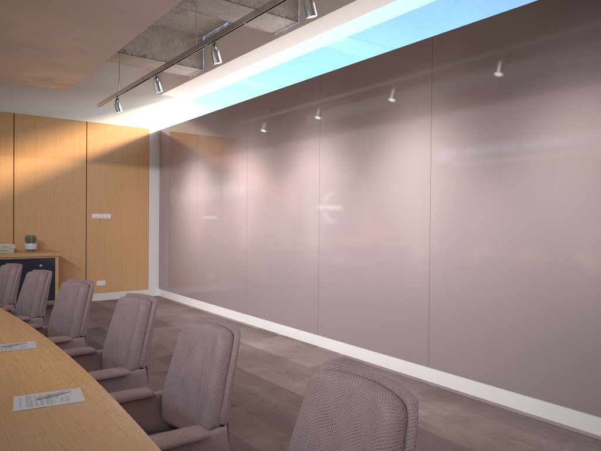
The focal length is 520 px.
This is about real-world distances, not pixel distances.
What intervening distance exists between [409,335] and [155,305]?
2.65m

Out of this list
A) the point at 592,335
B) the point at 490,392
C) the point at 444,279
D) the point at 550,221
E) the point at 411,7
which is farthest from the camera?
the point at 411,7

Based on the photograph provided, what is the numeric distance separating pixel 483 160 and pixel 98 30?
11.6ft

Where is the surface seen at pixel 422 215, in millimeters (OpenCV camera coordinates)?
(1094, -87, 4653)

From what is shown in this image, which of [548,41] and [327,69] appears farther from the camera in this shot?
[327,69]

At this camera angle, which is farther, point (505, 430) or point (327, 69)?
point (327, 69)

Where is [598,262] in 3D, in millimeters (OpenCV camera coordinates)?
(1988, 244, 3467)

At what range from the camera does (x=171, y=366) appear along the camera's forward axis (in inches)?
95.4

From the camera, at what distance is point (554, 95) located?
12.2ft

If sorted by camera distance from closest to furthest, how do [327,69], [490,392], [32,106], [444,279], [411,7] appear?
[490,392], [444,279], [411,7], [327,69], [32,106]

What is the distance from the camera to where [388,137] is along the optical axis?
4.99 metres

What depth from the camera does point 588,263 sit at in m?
3.52

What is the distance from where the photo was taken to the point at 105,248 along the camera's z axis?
8.98 m

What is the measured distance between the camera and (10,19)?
4.42 meters

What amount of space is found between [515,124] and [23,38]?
14.6 feet

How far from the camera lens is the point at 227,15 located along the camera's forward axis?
597cm

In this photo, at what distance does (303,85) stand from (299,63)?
0.75m

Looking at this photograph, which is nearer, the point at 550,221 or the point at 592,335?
the point at 592,335

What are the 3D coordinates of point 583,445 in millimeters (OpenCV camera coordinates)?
(1800, 1400, 3315)

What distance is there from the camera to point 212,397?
2.09 m

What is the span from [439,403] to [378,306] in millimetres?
1238

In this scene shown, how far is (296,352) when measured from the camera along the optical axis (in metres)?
5.59

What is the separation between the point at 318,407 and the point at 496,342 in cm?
289
